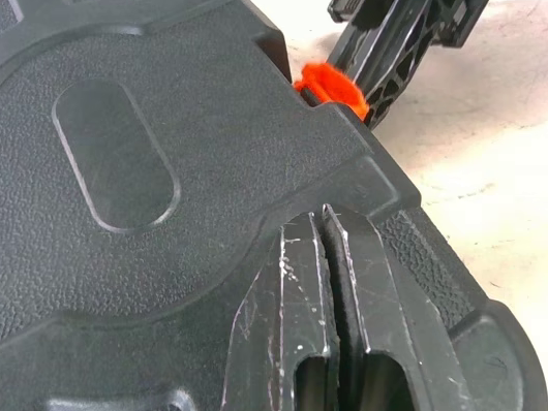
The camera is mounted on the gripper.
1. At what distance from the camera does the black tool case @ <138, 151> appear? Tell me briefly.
From the viewpoint of this photo, the black tool case @ <138, 151> is 4.6 in away.
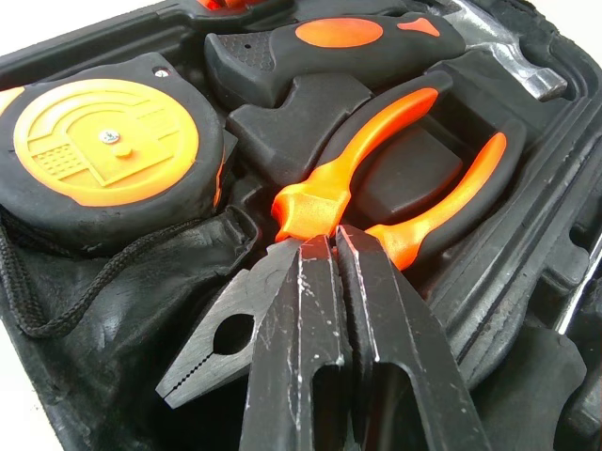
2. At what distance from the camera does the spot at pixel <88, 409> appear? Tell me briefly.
From the viewpoint of this photo, the spot at pixel <88, 409> is 2.9 in away.
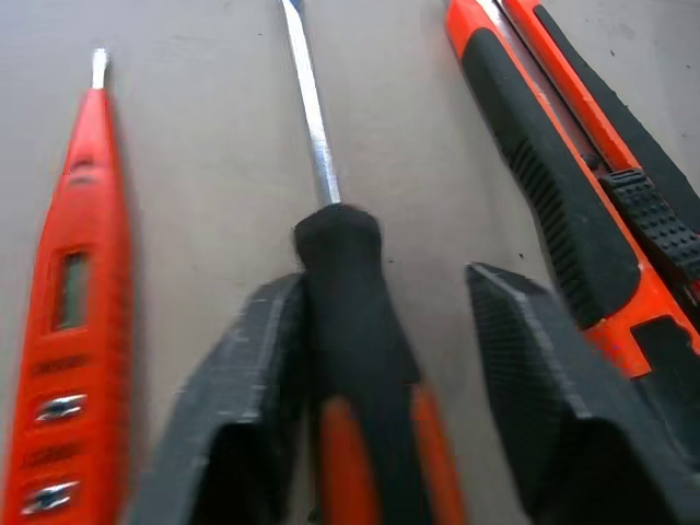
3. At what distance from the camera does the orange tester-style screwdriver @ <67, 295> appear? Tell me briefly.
From the viewpoint of this photo, the orange tester-style screwdriver @ <67, 295> is 3.5 in away.
